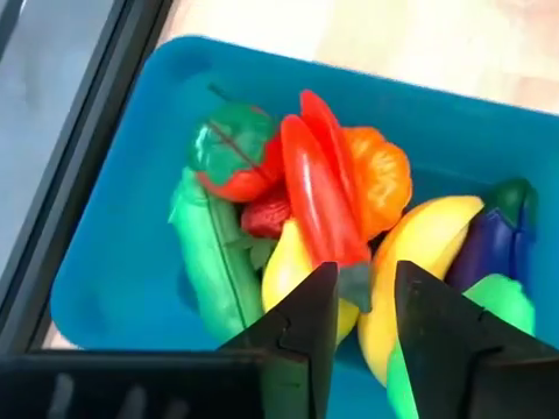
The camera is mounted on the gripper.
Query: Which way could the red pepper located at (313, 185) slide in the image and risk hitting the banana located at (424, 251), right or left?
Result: right
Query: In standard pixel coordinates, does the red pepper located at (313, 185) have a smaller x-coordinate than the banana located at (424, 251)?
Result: yes
